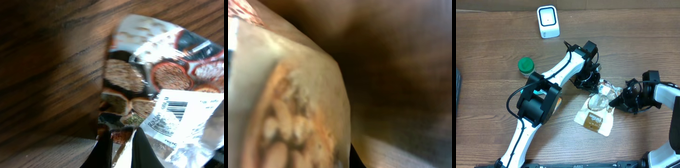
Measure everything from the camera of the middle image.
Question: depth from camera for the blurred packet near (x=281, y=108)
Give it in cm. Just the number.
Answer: 5.9

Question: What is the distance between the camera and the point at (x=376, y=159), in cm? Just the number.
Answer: 10.3

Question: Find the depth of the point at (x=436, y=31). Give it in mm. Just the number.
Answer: 44

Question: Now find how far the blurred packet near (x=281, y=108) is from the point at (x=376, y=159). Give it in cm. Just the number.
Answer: 7.7

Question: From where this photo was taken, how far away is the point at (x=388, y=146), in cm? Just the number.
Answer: 8.7

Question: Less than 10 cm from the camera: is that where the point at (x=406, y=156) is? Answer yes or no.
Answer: Yes.

